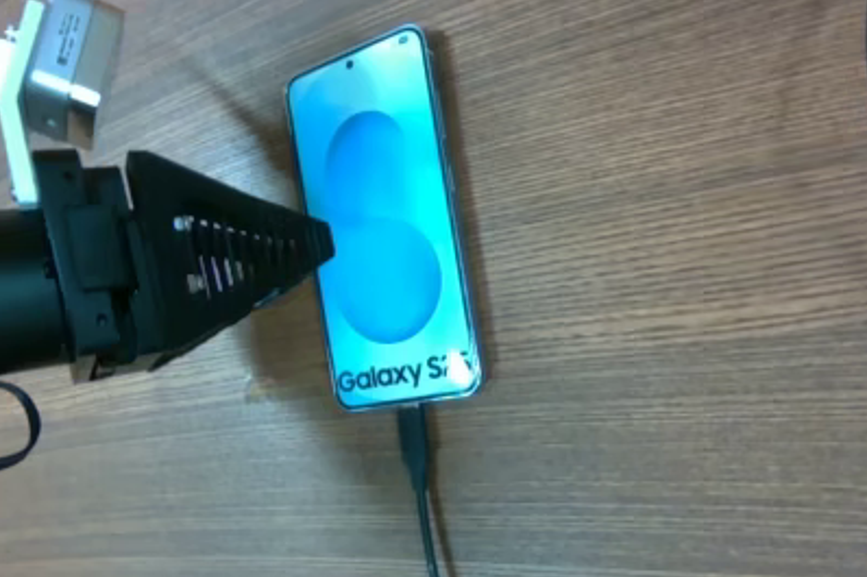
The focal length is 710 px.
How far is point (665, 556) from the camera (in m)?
0.258
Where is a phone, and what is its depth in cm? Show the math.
Position in the image: (364, 101)
Opposite edges: (353, 48), (412, 400)
Span in pixels = sqrt((412 - 353)^2 + (400 - 48)^2) = 357 px
Real span: about 14.5 cm
Distance from the camera = focal length * real span / span in pixels = 710 * 14.5 / 357 = 28.8 cm
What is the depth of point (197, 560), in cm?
37.0
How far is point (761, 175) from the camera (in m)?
0.232
